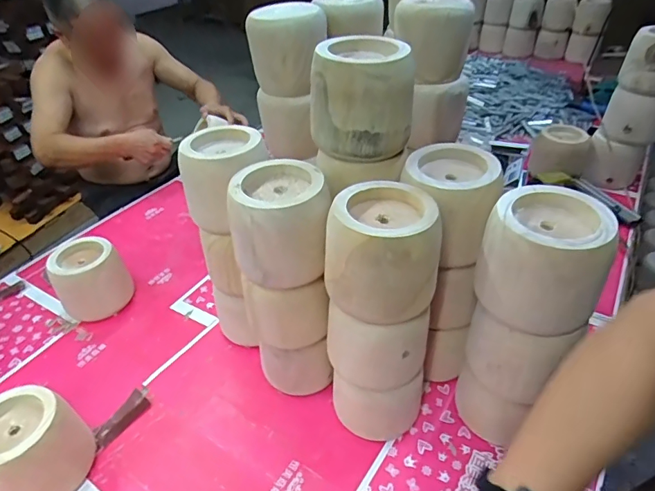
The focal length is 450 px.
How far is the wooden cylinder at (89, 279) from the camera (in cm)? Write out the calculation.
Endpoints: (70, 241), (111, 316)
Real size ≈ 17.4 cm
Apparent size = √((111 - 70)² + (316 - 241)²) = 85 px
Depth = focal length · real size / apparent size = 450 · 17.4 / 85 = 92.1 cm
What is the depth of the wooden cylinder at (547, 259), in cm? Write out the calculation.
Endpoints: (546, 185), (546, 335)
Real size ≈ 17.4 cm
Apparent size = 335 - 185 = 150 px
Depth = focal length · real size / apparent size = 450 · 17.4 / 150 = 52.2 cm
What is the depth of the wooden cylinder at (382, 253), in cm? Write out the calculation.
Endpoints: (382, 180), (382, 325)
Real size ≈ 17.4 cm
Apparent size = 325 - 180 = 145 px
Depth = focal length · real size / apparent size = 450 · 17.4 / 145 = 54.0 cm
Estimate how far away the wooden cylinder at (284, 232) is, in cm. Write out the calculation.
Endpoints: (278, 159), (278, 289)
Real size ≈ 17.2 cm
Apparent size = 289 - 159 = 130 px
Depth = focal length · real size / apparent size = 450 · 17.2 / 130 = 59.5 cm
